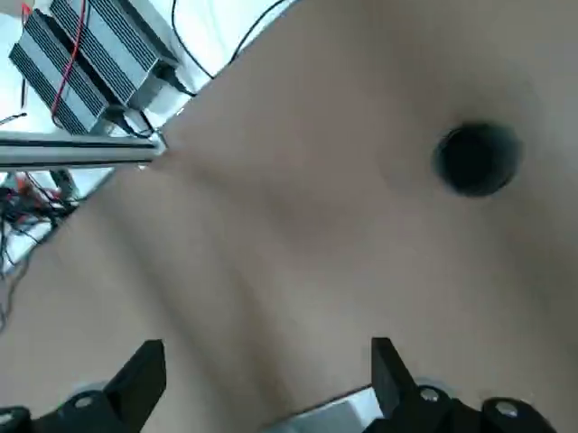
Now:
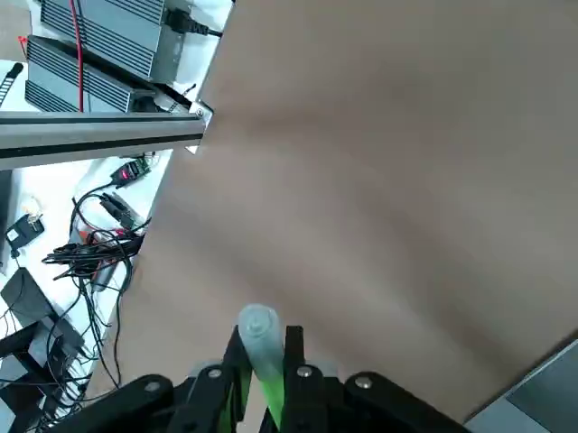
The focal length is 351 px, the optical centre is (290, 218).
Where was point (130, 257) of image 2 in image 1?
[57, 218]
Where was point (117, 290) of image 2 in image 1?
[35, 239]
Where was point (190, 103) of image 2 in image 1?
[152, 130]
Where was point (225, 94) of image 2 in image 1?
[181, 139]
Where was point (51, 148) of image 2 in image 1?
[23, 164]
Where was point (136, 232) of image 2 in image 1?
[71, 202]
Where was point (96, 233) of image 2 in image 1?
[33, 187]
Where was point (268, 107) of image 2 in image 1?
[208, 166]
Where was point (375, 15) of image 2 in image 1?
[299, 146]
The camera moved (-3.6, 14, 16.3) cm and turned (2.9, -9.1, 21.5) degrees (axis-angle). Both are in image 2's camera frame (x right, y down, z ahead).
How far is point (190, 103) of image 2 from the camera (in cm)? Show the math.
In image 1: (152, 130)
Lens distortion: small
Corrected for the turn = (152, 130) rotated by (-2.9, 9.1, -21.5) degrees = (195, 195)
Shift in y = 195 − 103 = 92 px
Pixels from centre = 195 − 218 = -23 px
Depth = (focal length × move down − pixels from centre × move ahead) ÷ shift = (351 × 14 − (-23) × 16.3) ÷ 92 = (4914 − (-374.9)) ÷ 92 = 5288.9 ÷ 92 = 57.5 cm
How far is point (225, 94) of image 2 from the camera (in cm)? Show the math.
In image 1: (181, 139)
Lens distortion: small
Corrected for the turn = (181, 139) rotated by (-2.9, 9.1, -21.5) degrees = (222, 193)
Shift in y = 193 − 94 = 99 px
Pixels from centre = 193 − 218 = -25 px
Depth = (focal length × move down − pixels from centre × move ahead) ÷ shift = (351 × 14 − (-25) × 16.3) ÷ 99 = (4914 − (-407.5)) ÷ 99 = 5321.5 ÷ 99 = 53.8 cm
